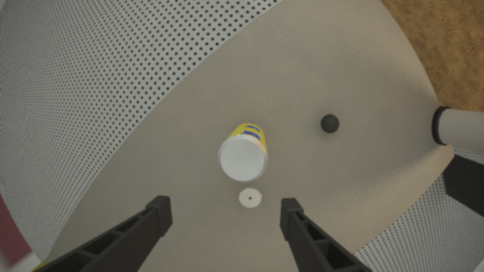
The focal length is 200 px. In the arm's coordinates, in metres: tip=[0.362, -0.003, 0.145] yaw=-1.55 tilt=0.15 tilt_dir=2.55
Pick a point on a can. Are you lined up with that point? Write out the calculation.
Can: pixel (243, 154)
Where the gripper would land: (239, 165)
Error right in the picture ≈ 0.004 m
Error up in the picture ≈ 0.012 m
Picture right, in the arm's axes = (cos(yaw), sin(yaw)) = (cos(-1.55), sin(-1.55)) = (0.021, -1.000)
Picture up, in the arm's axes = (-sin(yaw), cos(yaw)) = (1.000, 0.021)
Move = error right * picture right + error up * picture up = 0.004 * (0.021, -1.000) + 0.012 * (1.000, 0.021) = (0.012, -0.004) m
New position = tip + move = (0.362, -0.003) + (0.012, -0.004) = (0.374, -0.007) m
Length of the move = sqrt(0.012^2 + (-0.004)^2) = 0.013 m
Lined up (within 0.02 m)? 0.013 < 0.02, so yes
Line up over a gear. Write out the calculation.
Gear: pixel (248, 193)
Where the gripper would land: (239, 165)
Error right in the picture ≈ 0.004 m
Error up in the picture ≈ -0.094 m
Picture right, in the arm's axes = (cos(yaw), sin(yaw)) = (cos(-1.55), sin(-1.55)) = (0.021, -1.000)
Picture up, in the arm's axes = (-sin(yaw), cos(yaw)) = (1.000, 0.021)
Move = error right * picture right + error up * picture up = 0.004 * (0.021, -1.000) + (-0.094) * (1.000, 0.021) = (-0.094, -0.006) m
New position = tip + move = (0.362, -0.003) + (-0.094, -0.006) = (0.268, -0.009) m
Length of the move = sqrt((-0.094)^2 + (-0.006)^2) = 0.094 m
Lined up already (within 0.02 m)? 0.094 >= 0.02, so no
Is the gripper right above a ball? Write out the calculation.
Ball: pixel (330, 123)
Where the gripper would land: (239, 165)
Error right in the picture ≈ 0.132 m
Error up in the picture ≈ 0.035 m
Picture right, in the arm's axes = (cos(yaw), sin(yaw)) = (cos(-1.55), sin(-1.55)) = (0.021, -1.000)
Picture up, in the arm's axes = (-sin(yaw), cos(yaw)) = (1.000, 0.021)
Move = error right * picture right + error up * picture up = 0.132 * (0.021, -1.000) + 0.035 * (1.000, 0.021) = (0.038, -0.131) m
New position = tip + move = (0.362, -0.003) + (0.038, -0.131) = (0.400, -0.134) m
Length of the move = sqrt(0.038^2 + (-0.131)^2) = 0.136 m
Lined up (within 0.02 m)? 0.136 >= 0.02, so no
